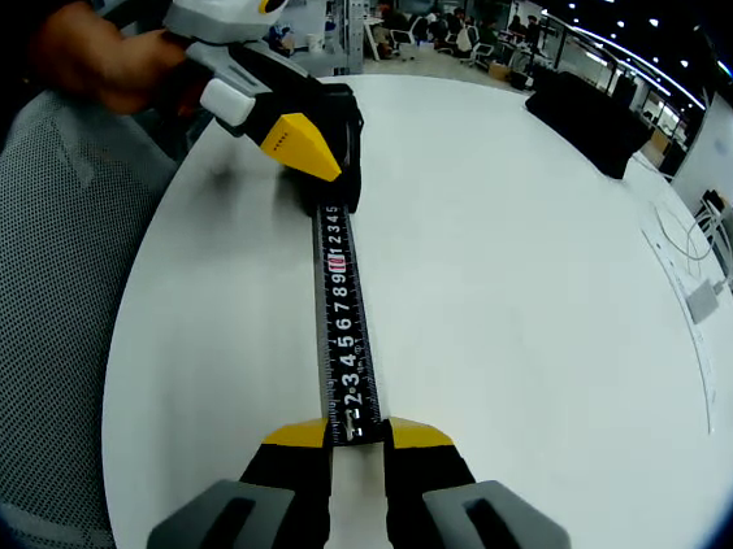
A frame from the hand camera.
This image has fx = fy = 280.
To grasp the black tape measure, what opening width is needed? -> Close to 0.022 metres.
How far does the camera sit from the black tape measure? -> About 0.122 metres from the camera.
